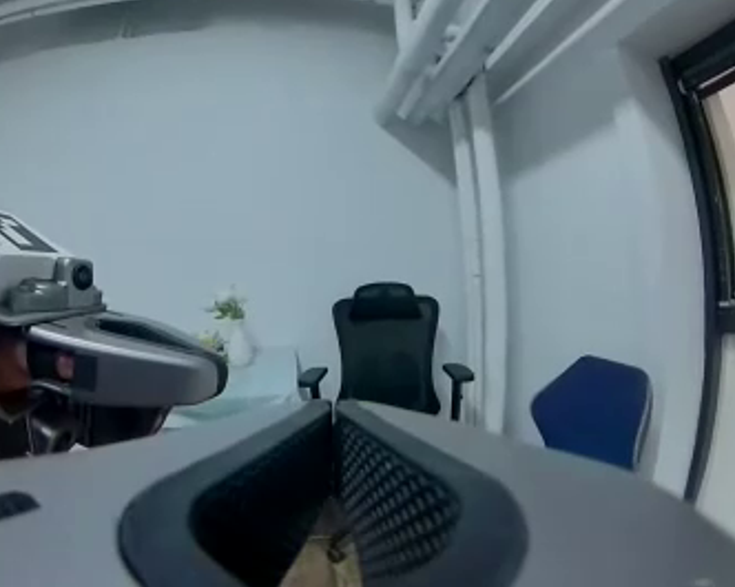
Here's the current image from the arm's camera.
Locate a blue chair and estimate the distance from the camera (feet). (589,408), 3 ft
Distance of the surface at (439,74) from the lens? 4 ft
